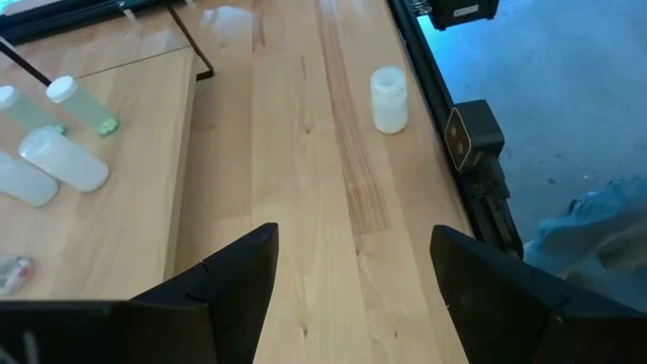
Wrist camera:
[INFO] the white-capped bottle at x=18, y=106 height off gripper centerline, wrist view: Up: 0.7in
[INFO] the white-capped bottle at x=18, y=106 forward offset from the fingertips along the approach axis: 9.1in
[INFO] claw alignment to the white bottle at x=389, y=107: Right: 1.8in; up: 0.8in
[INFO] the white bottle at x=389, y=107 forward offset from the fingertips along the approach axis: 8.2in
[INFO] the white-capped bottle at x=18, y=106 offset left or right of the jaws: Left: 12.5in
